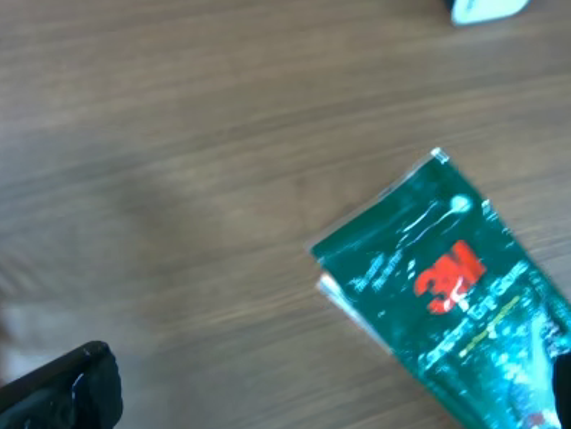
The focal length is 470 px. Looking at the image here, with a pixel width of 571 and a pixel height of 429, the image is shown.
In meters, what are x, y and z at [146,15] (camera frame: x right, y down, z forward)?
(-0.125, -0.181, 0.436)

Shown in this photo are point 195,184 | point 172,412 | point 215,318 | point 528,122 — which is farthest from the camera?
point 528,122

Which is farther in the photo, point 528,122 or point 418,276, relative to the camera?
point 528,122

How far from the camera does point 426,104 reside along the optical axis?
0.406 m

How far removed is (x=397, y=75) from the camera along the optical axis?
417 mm

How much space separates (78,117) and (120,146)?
0.145 feet

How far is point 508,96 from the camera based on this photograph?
412 millimetres

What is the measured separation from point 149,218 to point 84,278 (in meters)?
0.059

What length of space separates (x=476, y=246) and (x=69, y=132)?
0.325 metres

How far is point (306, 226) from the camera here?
36.2 centimetres

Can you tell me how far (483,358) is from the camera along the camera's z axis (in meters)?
0.298

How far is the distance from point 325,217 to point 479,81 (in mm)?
204

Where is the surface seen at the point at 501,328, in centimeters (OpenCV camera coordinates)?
(14.7, 7.8, 30.5)

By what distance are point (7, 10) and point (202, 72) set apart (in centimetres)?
18.0

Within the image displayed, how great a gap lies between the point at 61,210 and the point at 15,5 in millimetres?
208

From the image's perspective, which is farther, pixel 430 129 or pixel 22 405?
pixel 430 129

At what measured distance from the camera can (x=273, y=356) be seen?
0.326 meters

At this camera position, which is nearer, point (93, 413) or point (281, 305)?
point (93, 413)

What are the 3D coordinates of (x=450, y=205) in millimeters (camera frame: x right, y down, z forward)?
(122, -6, 334)

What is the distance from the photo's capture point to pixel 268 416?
1.024 feet

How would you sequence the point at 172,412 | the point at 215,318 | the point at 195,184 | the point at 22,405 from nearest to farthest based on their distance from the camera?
the point at 22,405 < the point at 172,412 < the point at 215,318 < the point at 195,184

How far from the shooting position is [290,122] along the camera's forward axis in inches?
15.62

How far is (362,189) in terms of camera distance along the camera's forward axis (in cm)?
37.4
